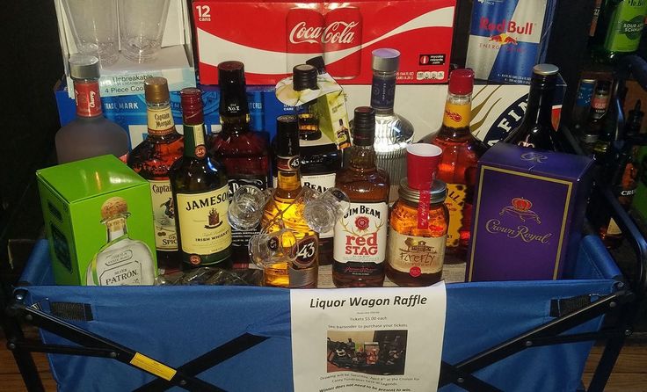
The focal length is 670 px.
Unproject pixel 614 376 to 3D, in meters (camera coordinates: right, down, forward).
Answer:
(0.76, 0.47, 1.77)

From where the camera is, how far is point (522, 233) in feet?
3.42

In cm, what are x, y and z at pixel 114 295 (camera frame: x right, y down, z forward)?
(-29, 14, 93)

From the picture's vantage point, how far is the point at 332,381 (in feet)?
3.38

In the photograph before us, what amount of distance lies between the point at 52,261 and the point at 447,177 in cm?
68

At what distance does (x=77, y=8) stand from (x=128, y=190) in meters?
0.40

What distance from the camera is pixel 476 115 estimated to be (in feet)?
4.12

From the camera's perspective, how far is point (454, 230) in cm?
120

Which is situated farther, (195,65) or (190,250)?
(195,65)

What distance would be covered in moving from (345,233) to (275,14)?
0.40 m

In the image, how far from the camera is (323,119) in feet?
3.69

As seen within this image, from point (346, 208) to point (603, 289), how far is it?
0.39 m

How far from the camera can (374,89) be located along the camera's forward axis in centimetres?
114

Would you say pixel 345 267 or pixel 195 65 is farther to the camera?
pixel 195 65

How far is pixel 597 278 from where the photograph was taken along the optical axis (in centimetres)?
103

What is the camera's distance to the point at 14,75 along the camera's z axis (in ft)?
5.33

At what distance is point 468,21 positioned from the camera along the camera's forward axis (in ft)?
4.90

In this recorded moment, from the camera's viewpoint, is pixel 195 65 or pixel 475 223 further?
pixel 195 65

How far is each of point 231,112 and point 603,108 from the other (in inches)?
41.1

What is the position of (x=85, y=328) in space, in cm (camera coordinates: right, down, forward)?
(-34, 19, 96)

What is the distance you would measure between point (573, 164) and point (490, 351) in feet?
1.00
